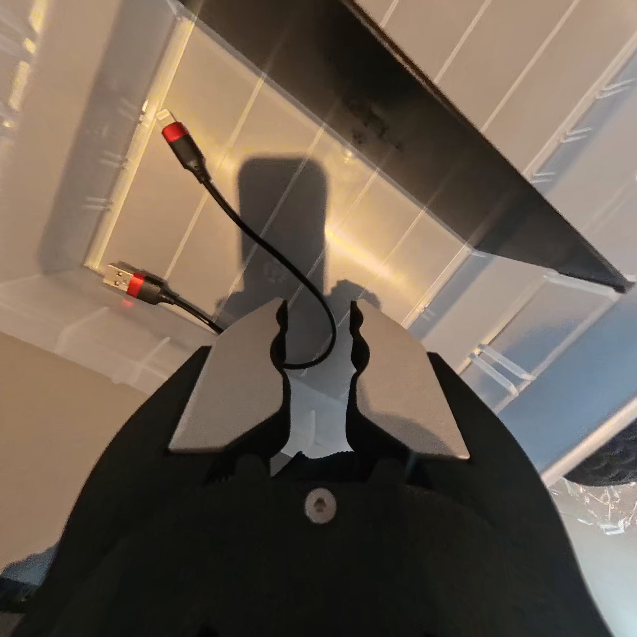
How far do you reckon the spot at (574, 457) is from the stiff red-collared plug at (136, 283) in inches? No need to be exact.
roughly 8 in
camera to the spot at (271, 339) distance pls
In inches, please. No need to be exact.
roughly 4 in
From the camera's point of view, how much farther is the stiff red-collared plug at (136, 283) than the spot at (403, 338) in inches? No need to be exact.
roughly 2 in
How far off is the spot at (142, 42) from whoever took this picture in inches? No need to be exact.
roughly 4 in
